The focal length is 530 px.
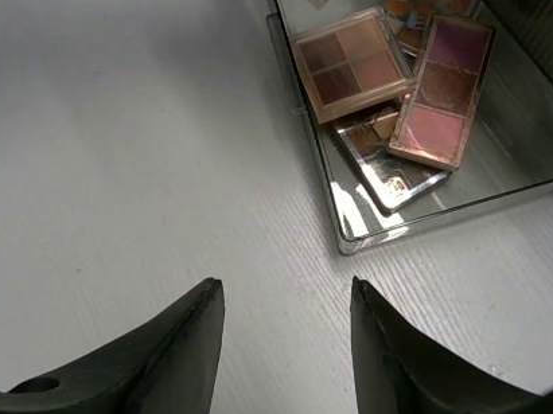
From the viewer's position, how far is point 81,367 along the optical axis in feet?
0.281

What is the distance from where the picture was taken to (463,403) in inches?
2.53

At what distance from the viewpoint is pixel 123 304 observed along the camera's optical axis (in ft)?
1.112

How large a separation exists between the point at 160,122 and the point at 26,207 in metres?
0.107

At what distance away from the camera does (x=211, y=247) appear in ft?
1.136

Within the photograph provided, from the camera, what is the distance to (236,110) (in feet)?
1.234

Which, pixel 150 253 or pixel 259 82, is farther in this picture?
pixel 259 82

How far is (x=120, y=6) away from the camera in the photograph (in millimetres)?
410

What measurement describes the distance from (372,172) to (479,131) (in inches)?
3.22

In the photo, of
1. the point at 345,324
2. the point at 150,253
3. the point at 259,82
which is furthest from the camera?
the point at 259,82

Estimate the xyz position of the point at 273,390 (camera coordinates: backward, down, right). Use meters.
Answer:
(-0.316, 0.112, -0.002)

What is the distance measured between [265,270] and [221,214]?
49 millimetres

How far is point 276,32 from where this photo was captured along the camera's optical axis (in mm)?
393

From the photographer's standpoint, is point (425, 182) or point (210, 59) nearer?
point (425, 182)

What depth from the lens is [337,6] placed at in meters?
0.397

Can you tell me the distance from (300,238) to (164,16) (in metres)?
0.199

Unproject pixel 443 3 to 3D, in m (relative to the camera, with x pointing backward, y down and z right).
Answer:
(-0.372, -0.144, 0.118)

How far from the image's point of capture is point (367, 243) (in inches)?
13.34

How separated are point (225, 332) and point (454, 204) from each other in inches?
6.70

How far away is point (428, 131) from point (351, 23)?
0.092 meters

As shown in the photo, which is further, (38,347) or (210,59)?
(210,59)

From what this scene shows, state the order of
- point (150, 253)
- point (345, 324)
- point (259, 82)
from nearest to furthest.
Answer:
point (345, 324) < point (150, 253) < point (259, 82)

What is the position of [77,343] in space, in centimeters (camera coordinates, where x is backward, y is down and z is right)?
(-33.3, 8.6, -12.4)
